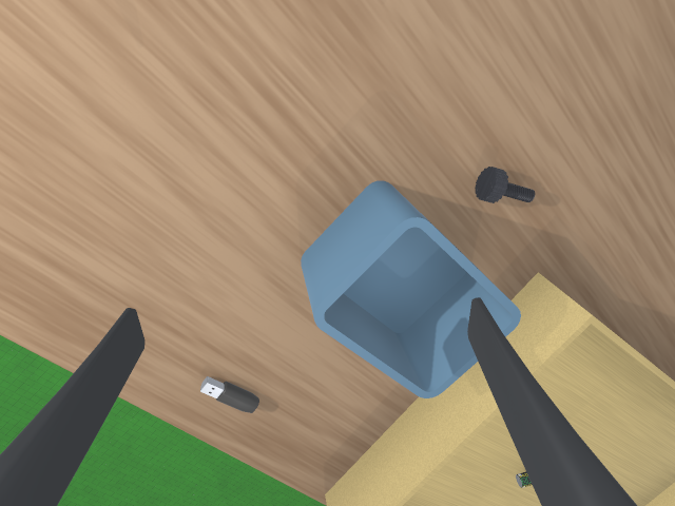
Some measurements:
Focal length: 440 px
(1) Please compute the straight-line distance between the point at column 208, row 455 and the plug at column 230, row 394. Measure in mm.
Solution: 1439
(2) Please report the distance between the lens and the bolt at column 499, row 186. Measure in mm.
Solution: 236
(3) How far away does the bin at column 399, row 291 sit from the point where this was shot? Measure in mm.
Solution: 273
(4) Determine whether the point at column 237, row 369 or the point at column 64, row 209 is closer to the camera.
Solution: point at column 64, row 209
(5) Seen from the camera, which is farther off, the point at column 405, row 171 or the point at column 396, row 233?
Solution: point at column 405, row 171
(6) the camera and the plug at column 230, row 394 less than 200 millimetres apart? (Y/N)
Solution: N
